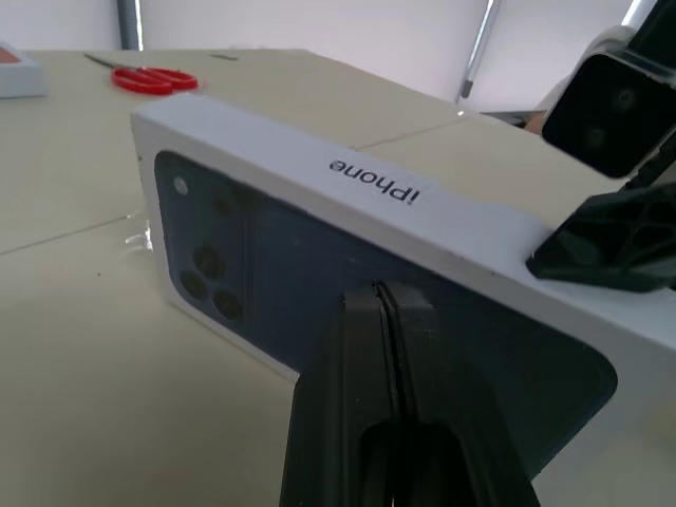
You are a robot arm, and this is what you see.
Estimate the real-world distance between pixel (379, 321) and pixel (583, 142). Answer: That's roughly 13.9 centimetres.
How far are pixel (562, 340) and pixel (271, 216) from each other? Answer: ~9.0 centimetres
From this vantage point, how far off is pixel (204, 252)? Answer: Looks like 16.5 centimetres.
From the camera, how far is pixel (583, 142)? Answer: Maybe 16.2 centimetres.
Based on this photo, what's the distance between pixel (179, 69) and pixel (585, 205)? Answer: ~59.5 centimetres
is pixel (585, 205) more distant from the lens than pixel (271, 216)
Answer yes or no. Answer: no
